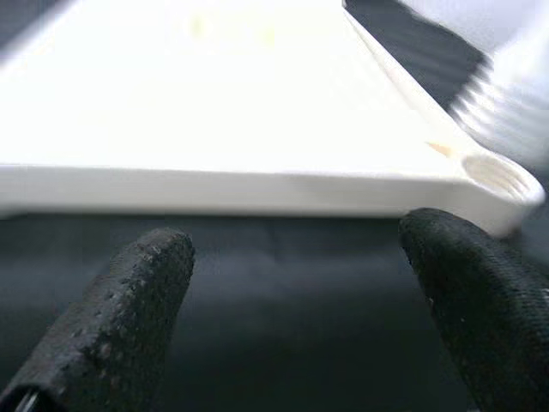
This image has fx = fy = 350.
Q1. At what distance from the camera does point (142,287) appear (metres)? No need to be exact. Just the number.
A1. 0.07

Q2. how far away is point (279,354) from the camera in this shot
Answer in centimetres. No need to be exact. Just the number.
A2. 18

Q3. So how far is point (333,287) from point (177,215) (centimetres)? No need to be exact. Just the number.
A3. 10

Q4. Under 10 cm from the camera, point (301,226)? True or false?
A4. False

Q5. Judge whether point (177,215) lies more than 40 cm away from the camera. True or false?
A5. False

